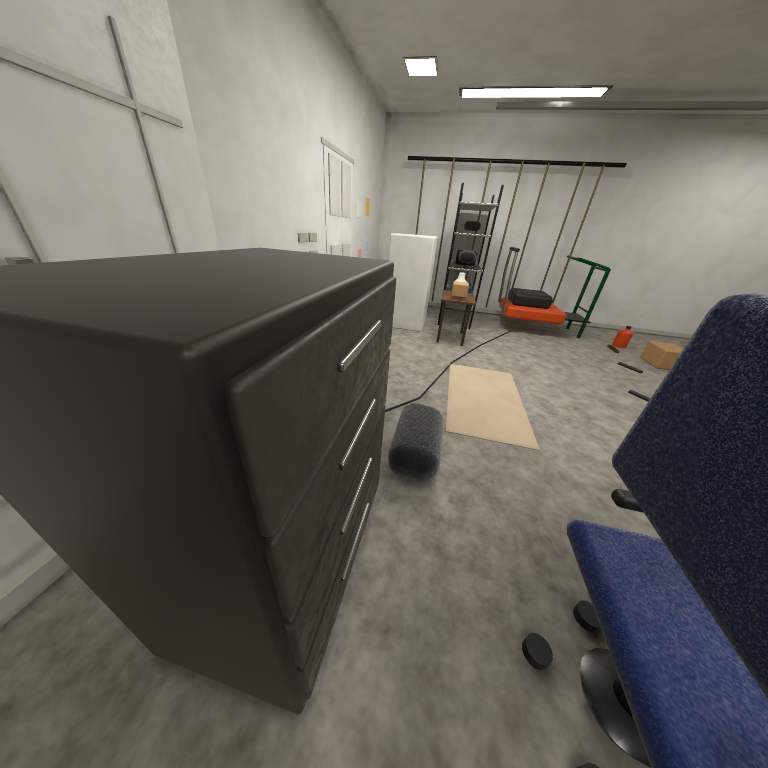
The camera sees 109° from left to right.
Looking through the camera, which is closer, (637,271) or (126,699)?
(126,699)

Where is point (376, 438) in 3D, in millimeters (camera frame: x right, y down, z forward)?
(-36, 263, 1309)

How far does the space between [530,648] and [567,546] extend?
628 millimetres

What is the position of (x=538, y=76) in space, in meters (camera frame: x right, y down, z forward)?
(1.897, -3.775, 3.336)

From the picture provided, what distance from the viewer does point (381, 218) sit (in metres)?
5.49

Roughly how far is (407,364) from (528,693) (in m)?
2.79

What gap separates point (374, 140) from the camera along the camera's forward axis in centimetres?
442.2

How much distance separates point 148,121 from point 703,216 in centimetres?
718.8

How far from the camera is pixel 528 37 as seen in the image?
270.5 cm

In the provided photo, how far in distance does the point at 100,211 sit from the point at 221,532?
64.93 inches

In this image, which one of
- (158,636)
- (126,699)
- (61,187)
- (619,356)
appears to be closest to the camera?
(158,636)

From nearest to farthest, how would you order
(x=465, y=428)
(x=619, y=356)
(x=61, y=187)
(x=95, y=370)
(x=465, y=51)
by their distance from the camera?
(x=95, y=370), (x=61, y=187), (x=465, y=428), (x=465, y=51), (x=619, y=356)

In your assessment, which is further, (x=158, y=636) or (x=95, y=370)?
(x=158, y=636)

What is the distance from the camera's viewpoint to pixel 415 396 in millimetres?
2765

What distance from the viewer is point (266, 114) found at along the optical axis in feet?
6.85

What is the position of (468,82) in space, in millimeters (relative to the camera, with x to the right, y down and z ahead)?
(1116, -3983, 3590)

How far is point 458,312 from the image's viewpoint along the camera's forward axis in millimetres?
5836

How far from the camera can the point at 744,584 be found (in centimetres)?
44.5

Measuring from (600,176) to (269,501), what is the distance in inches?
248.23

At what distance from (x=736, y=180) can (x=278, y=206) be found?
6.72m

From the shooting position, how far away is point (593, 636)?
1172 millimetres

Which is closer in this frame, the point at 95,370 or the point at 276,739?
the point at 95,370

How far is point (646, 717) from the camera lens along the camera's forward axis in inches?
23.06
